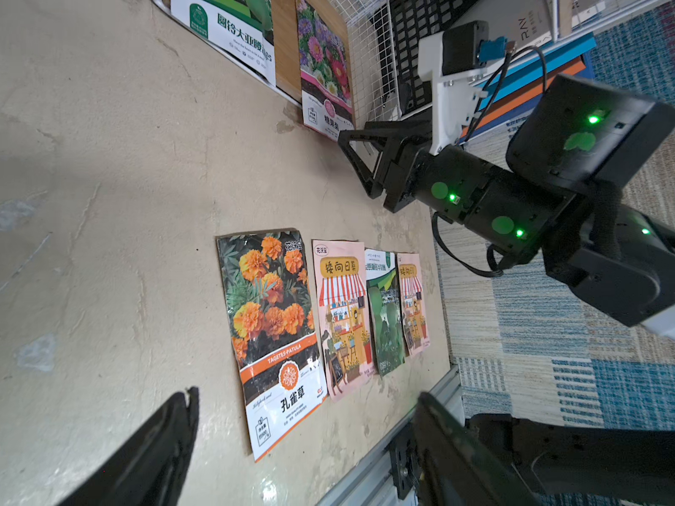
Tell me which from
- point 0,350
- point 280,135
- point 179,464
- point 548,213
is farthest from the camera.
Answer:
point 280,135

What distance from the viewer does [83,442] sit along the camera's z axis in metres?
0.141

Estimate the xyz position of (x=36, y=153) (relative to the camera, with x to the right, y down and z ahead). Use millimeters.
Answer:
(-169, -52, 138)

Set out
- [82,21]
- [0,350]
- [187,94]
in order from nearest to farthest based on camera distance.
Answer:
[0,350] → [82,21] → [187,94]

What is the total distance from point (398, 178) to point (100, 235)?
0.799 ft

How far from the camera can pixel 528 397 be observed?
68.3cm

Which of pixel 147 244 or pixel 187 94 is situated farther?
pixel 187 94

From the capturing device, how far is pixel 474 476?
73 millimetres

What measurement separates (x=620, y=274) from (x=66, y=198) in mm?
359

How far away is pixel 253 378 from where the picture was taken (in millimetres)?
238

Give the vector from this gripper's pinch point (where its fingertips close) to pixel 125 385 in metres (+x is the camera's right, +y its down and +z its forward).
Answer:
(-0.119, 0.028, 0.065)

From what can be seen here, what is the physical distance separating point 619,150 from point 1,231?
1.202 ft

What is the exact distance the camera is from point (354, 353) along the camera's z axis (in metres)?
0.372

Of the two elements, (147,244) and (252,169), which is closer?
(147,244)

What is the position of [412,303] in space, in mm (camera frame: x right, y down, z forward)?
(137, 89, 557)

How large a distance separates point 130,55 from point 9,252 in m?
0.149

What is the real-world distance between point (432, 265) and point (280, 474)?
55.5cm

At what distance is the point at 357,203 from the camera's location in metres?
0.439

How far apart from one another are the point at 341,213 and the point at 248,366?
230 millimetres

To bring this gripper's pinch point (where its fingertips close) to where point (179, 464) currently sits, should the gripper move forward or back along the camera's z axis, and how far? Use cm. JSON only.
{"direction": "back", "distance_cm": 2.0}

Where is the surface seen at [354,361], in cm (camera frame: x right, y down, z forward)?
(1.9, 13.0, 37.0)

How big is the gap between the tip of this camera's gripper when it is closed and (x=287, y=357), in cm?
18.9

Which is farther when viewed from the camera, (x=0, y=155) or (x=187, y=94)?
(x=187, y=94)

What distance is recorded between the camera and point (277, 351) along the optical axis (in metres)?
0.266

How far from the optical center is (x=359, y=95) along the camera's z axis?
511mm

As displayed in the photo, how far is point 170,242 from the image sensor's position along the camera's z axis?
195 millimetres

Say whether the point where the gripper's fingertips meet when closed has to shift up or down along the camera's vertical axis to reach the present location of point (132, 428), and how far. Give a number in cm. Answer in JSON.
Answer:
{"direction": "down", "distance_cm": 5.3}
